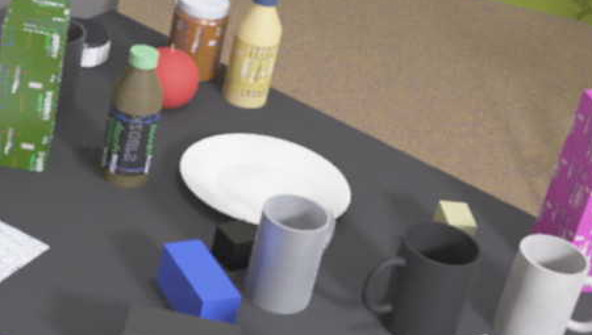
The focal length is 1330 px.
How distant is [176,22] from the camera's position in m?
1.679

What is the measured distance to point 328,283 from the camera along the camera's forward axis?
4.552 ft

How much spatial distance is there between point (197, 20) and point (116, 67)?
12.7 centimetres

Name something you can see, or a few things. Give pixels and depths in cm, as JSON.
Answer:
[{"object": "mug", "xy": [287, 252], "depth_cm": 128.7}, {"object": "jar", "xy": [200, 29], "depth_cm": 166.8}]

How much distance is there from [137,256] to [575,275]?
0.436m

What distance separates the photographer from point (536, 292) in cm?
132.9

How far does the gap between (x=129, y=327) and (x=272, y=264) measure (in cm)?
18.8

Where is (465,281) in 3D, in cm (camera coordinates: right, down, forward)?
(16.3, 11.0, 129.8)

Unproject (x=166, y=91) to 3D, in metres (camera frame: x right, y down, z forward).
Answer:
(-0.156, -0.092, 1.595)

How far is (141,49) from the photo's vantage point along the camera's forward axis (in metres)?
1.411

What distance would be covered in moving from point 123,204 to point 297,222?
0.684 feet

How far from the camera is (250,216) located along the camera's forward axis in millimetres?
1443

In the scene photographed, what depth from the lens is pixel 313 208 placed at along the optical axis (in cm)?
133.0

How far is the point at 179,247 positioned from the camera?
1.302m

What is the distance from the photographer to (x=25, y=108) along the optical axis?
4.623 ft
